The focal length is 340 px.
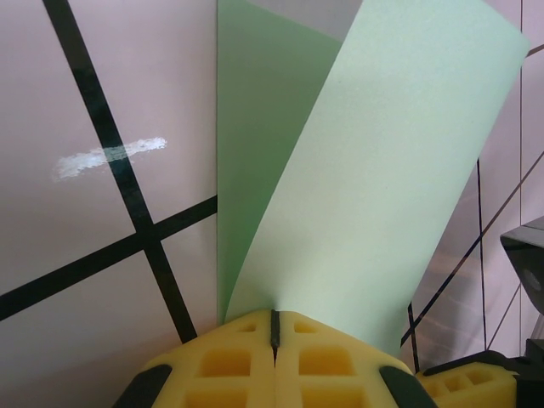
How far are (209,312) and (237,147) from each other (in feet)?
0.137

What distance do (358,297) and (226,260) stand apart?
0.063 meters

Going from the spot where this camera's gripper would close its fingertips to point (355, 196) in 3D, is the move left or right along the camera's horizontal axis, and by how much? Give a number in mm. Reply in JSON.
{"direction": "right", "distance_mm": 29}

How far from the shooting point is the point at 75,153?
6.1 cm

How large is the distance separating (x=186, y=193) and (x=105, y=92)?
2.6 cm

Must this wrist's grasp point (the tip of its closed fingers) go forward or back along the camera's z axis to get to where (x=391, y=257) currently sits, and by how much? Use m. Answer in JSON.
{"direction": "forward", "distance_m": 0.046}

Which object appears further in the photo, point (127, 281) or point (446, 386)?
point (446, 386)

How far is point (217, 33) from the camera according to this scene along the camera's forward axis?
7.8 cm

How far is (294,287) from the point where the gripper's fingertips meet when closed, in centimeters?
1.4

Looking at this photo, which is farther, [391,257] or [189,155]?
[391,257]

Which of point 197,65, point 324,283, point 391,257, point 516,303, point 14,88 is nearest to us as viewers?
point 14,88

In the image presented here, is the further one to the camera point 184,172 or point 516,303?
point 516,303

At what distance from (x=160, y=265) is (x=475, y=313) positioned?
235 millimetres

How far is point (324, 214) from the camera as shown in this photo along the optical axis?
108mm

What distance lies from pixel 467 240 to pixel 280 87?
170 millimetres

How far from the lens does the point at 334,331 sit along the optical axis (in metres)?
0.077

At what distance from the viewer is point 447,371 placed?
0.163 metres

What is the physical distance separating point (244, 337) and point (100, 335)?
0.029m

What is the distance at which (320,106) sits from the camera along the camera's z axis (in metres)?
0.101

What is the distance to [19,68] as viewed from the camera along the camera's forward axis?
54mm

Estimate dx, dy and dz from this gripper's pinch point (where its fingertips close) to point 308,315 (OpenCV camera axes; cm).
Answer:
(1.1, 0.1, 1.4)

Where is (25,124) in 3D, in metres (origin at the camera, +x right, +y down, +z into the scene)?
(-0.041, -0.014, 0.055)

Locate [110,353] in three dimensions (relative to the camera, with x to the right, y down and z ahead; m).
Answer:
(-0.033, 0.030, 0.068)

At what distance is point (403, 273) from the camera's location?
0.148m

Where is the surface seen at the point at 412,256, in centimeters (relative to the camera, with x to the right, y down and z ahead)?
(6.5, 2.3, 15.3)

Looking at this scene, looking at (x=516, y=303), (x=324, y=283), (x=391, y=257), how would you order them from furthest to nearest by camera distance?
(x=516, y=303) → (x=391, y=257) → (x=324, y=283)

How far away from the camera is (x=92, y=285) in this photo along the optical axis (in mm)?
65
